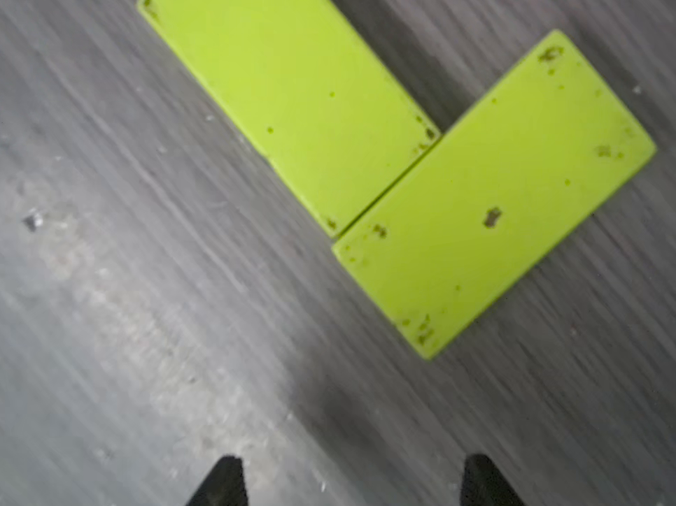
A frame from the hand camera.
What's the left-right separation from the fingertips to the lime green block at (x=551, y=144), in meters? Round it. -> 0.04 m to the right.
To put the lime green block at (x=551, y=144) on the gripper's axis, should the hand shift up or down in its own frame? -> Up.
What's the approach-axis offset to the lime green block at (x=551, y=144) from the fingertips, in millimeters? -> ~24 mm.
